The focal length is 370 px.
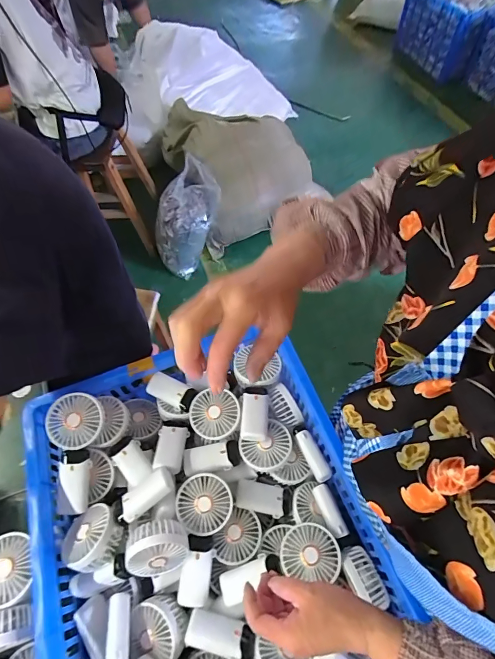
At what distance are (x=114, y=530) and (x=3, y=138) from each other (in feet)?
1.941

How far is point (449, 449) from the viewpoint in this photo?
231mm

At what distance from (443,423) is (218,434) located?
426 millimetres

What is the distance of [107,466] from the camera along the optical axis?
2.017 feet

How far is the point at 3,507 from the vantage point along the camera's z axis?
0.603 m

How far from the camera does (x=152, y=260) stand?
1693 mm

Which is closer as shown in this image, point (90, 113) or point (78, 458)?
point (78, 458)

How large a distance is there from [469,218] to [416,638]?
1.206 ft

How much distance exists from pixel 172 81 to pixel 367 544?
210.6 cm

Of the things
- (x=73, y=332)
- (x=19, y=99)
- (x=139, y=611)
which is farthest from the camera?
(x=19, y=99)

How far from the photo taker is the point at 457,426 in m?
0.242

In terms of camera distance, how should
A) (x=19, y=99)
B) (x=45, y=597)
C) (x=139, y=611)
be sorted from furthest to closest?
(x=19, y=99), (x=139, y=611), (x=45, y=597)

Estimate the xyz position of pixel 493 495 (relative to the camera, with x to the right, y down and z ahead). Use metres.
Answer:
(0.143, 0.097, 0.213)

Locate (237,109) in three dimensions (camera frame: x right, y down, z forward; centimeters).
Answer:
(-5.5, -120.5, 200.6)

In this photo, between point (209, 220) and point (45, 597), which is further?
point (209, 220)

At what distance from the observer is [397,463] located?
0.858ft

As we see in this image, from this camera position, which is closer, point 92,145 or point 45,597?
point 45,597

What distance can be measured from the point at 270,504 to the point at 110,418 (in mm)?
309

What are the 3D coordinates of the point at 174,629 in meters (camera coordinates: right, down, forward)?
(-0.104, 0.425, 0.518)

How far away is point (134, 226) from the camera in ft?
5.325

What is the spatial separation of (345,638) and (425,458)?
0.749 feet

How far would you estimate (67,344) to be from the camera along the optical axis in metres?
0.676

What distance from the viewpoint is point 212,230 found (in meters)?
1.619
